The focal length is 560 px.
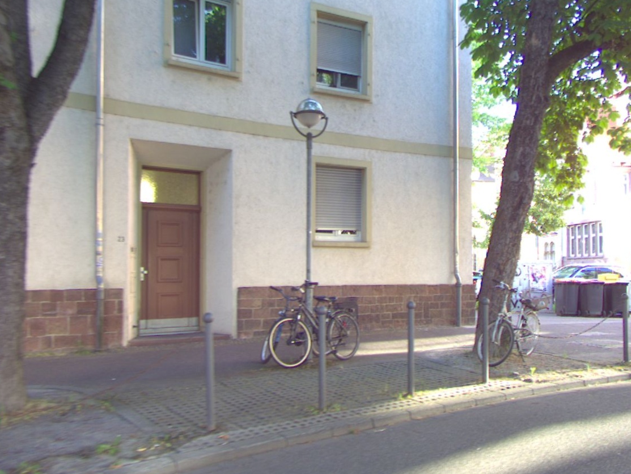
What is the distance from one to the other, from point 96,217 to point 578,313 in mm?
14079

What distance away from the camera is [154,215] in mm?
10466

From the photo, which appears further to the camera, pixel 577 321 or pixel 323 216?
pixel 577 321

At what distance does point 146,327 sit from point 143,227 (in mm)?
1775

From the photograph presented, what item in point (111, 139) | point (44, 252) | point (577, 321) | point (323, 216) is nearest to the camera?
point (44, 252)

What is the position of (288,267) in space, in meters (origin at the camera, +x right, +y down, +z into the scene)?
(-0.54, 0.58, 11.06)

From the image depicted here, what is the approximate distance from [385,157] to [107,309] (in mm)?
6467

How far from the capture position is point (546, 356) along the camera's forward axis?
28.7 ft

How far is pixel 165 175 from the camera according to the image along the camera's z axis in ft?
34.9

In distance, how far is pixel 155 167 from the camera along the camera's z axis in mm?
10503

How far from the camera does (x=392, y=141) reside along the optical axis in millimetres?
12370

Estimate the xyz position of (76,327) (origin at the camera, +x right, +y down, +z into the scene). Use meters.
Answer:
(-3.79, 1.37, 8.81)

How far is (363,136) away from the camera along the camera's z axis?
11983 millimetres

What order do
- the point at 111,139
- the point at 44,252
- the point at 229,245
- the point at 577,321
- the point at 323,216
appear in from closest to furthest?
the point at 44,252, the point at 111,139, the point at 229,245, the point at 323,216, the point at 577,321

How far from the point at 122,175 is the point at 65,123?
1159 millimetres

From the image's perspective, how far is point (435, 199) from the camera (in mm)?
12767

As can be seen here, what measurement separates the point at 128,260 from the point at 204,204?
1954mm

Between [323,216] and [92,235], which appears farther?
[323,216]

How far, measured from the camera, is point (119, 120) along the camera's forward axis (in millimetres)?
9455

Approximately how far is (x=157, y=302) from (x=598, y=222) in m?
40.4

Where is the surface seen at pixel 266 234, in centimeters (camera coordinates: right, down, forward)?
(-96, -5, 1085)

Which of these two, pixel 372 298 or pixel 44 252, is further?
pixel 372 298

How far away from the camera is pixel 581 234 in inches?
1788
